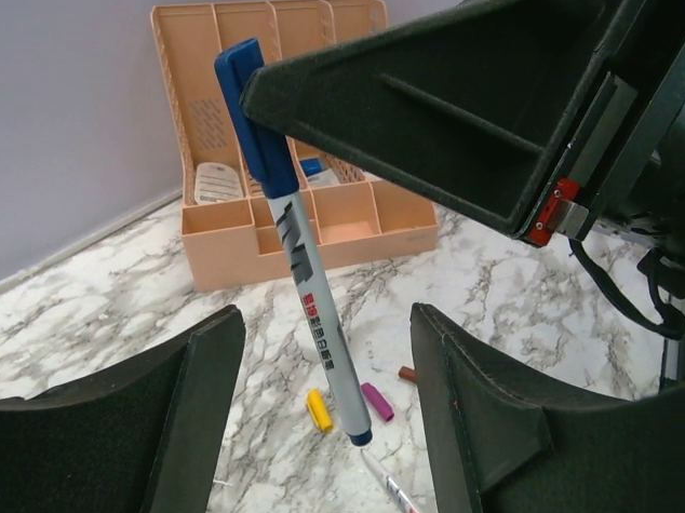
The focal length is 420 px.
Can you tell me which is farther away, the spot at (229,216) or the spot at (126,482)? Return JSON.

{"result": "spot at (229,216)"}

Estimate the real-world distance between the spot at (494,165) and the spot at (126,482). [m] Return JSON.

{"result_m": 0.116}

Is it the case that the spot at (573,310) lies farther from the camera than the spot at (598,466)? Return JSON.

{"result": true}

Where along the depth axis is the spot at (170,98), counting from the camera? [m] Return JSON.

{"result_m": 0.585}

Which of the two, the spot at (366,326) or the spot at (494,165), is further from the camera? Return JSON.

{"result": "spot at (366,326)"}

